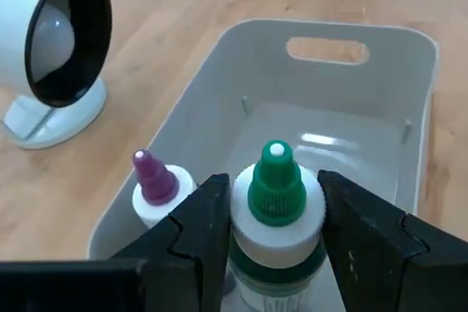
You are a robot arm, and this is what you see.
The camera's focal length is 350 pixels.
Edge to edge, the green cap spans 13 millimetres.
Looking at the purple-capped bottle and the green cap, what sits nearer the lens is the green cap.
